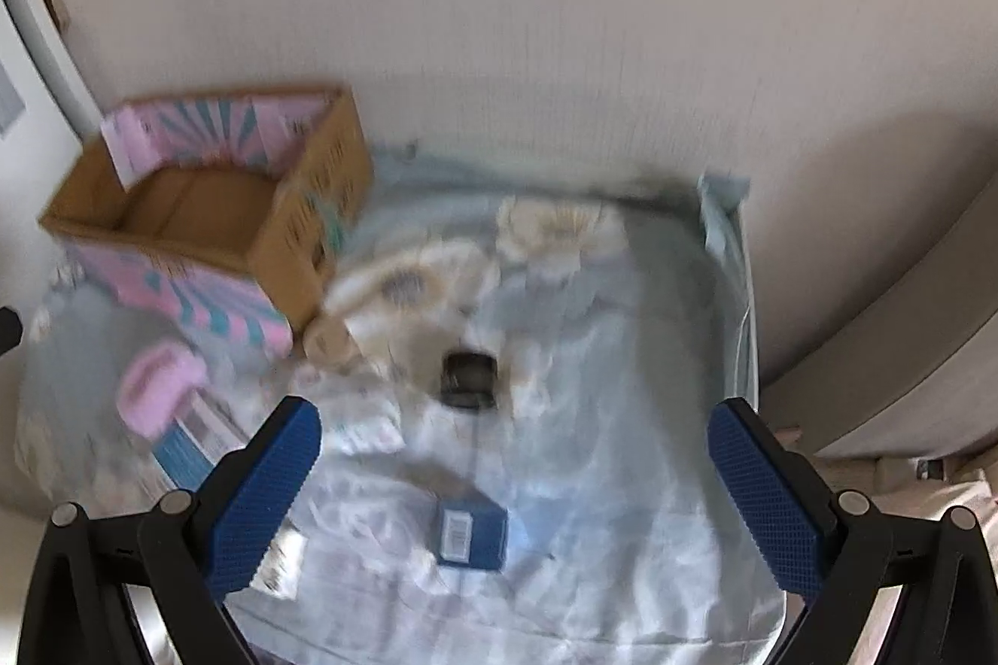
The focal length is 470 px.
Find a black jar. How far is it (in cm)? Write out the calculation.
Location: (470, 380)
Edges: (467, 411), (471, 349)
Span in pixels = sqrt((471 - 467)**2 + (411 - 349)**2) = 62 px
Physical span ~ 3.7 cm
Distance from the camera = focal length * physical span / span in pixels = 470 * 3.7 / 62 = 28.0 cm
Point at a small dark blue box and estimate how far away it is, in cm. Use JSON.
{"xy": [470, 534], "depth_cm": 20.2}
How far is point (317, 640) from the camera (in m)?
0.186
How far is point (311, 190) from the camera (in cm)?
28.2
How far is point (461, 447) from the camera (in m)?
0.261
